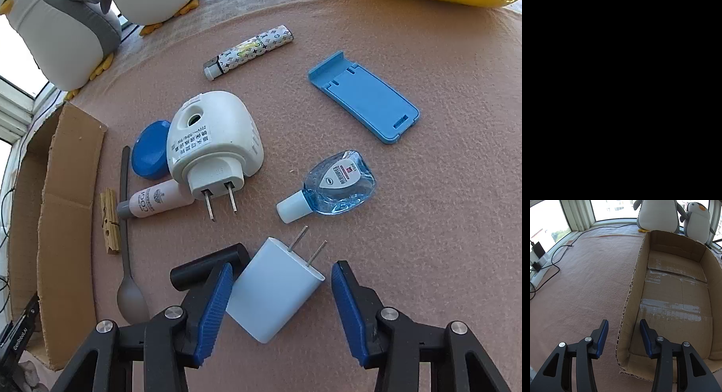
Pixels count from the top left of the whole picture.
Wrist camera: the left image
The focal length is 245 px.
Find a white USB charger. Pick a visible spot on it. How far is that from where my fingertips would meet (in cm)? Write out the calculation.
Where the fingertips would meet: at (283, 270), depth ≈ 12.9 cm
White USB charger: at (275, 291), depth ≈ 11.3 cm
Ahead = object depth - fingertip depth = 11.3 - 12.9 = -1.6 cm
Right of the fingertips ≈ -0.4 cm
Down from the fingertips ≈ 0.6 cm
Straight-line distance = √(ahead² + right² + down²) = √((-1.6)² + (-0.4)² + 0.6²) = 1.8 cm
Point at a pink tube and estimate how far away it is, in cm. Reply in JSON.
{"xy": [157, 199], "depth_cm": 15.1}
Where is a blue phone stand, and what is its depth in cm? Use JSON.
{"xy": [363, 101], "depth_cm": 14.6}
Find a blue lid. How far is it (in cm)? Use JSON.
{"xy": [149, 155], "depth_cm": 17.1}
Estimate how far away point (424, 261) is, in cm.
11.9
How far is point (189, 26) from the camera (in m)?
0.235
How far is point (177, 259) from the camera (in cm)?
15.7
